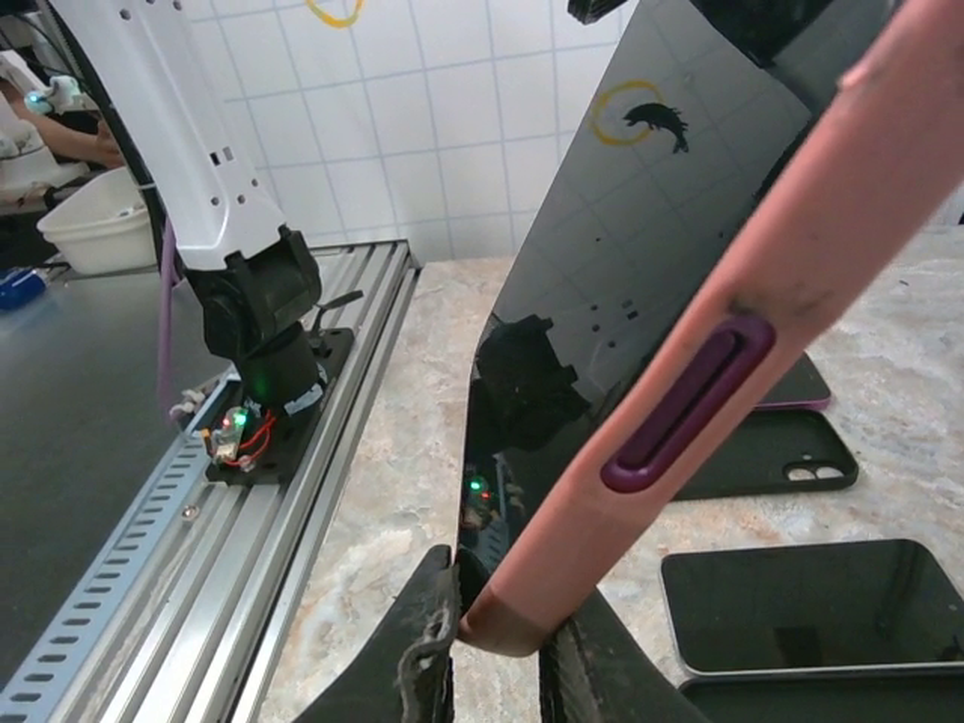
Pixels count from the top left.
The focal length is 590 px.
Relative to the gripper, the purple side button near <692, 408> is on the right.
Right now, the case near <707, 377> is 58mm from the gripper tips.
